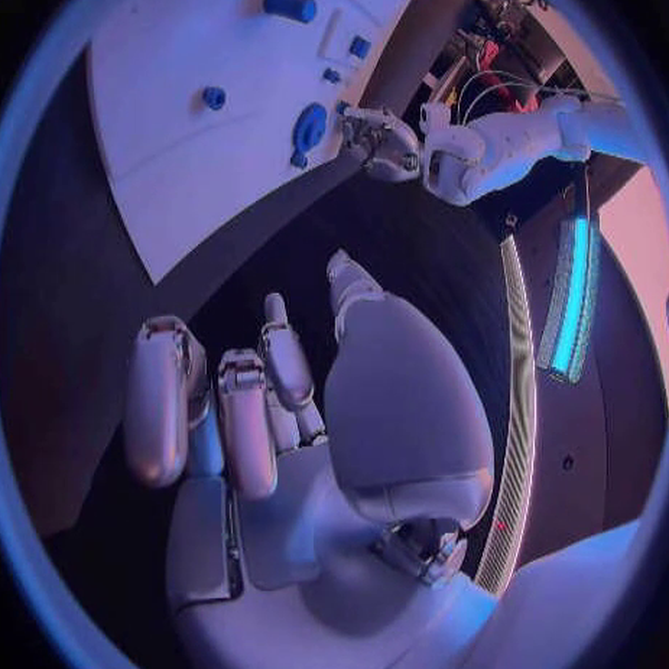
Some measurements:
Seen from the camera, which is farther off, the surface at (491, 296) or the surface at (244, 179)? the surface at (491, 296)
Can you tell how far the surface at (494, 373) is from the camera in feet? approximately 3.9 ft
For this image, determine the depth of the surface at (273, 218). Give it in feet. approximately 1.1 ft
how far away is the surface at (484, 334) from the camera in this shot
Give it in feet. approximately 4.2 ft
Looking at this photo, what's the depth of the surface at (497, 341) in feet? approximately 4.3 ft
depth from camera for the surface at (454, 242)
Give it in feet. approximately 4.7 ft
